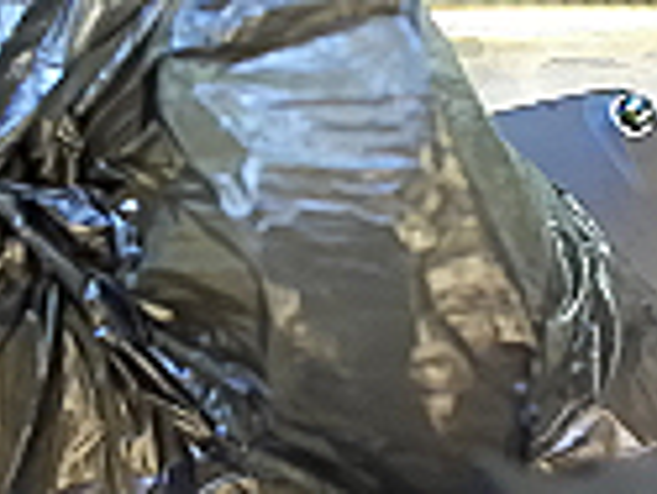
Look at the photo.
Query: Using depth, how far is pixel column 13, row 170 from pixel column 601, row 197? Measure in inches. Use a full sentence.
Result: The 3D distance between pixel column 13, row 170 and pixel column 601, row 197 comes to 22.4 in.
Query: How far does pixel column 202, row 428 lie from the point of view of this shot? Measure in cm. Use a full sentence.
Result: The range from the camera to pixel column 202, row 428 is 13.3 cm.
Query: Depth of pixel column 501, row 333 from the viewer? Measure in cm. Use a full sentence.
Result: The z-distance from the camera to pixel column 501, row 333 is 12.6 cm.
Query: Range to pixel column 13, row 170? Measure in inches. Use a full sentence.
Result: From the viewpoint of this photo, pixel column 13, row 170 is 5.6 in away.
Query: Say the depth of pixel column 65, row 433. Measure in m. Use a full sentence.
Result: From the viewpoint of this photo, pixel column 65, row 433 is 0.135 m away.
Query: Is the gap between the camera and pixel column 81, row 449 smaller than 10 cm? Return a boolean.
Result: false
